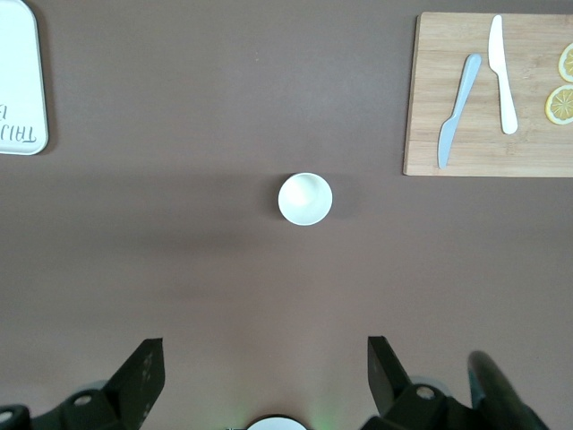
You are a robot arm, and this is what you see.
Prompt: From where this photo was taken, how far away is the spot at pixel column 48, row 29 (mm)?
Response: Roughly 500 millimetres from the viewpoint.

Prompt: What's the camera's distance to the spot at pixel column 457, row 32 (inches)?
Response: 20.3 inches or so.

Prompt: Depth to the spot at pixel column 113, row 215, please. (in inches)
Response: Around 22.5 inches.

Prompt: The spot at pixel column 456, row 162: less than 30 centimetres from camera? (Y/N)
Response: N

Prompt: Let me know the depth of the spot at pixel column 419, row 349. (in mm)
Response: It's roughly 655 millimetres from the lens.

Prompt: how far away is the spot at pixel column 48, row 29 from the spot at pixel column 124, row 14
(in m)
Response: 0.111 metres

